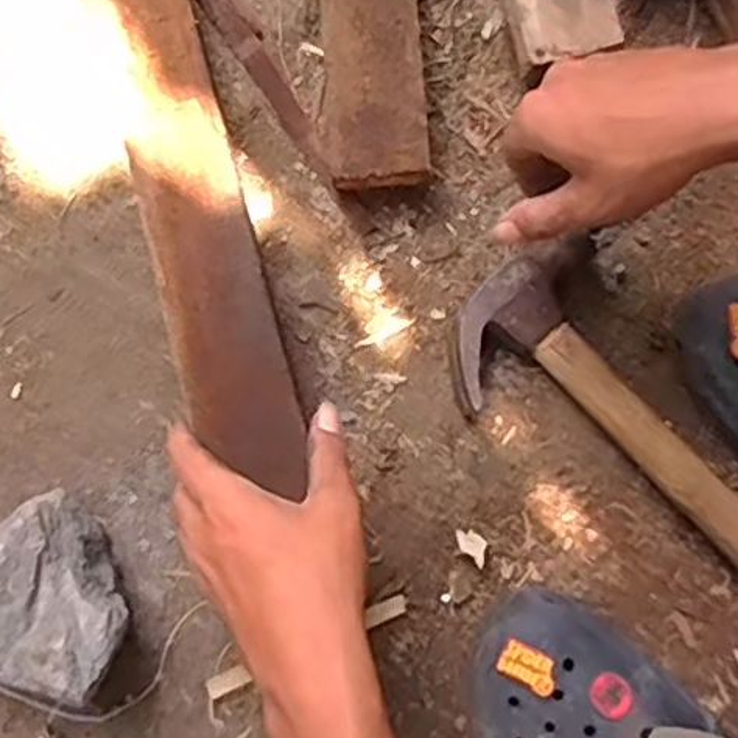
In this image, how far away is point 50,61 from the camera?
0.538 metres

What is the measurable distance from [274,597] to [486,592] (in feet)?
0.644

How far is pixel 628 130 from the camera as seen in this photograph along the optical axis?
0.382 m

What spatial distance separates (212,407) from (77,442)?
0.336ft

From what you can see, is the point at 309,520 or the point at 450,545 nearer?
the point at 309,520

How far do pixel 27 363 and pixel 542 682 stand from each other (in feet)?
1.134

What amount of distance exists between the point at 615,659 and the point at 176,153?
0.374m

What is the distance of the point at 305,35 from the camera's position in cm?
55.5

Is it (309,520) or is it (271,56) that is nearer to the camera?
(309,520)

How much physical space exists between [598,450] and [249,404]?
214 mm

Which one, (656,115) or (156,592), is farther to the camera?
(156,592)

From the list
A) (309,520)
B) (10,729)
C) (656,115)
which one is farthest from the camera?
(10,729)

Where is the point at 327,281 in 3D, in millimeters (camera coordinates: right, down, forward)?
(-26, -56, 551)

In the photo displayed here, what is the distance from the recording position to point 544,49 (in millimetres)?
519

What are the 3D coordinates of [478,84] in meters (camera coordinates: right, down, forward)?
(0.073, -0.189, 0.571)

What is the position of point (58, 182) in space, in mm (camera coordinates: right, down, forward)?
(-196, -118, 543)

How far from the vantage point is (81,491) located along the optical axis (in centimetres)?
53.4

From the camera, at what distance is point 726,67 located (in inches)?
14.28

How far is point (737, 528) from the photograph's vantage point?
528mm

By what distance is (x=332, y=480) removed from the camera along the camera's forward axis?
1.453 ft

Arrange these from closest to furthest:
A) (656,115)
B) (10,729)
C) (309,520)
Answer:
(656,115), (309,520), (10,729)

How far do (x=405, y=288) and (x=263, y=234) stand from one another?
0.312 ft

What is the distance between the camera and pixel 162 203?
498 millimetres
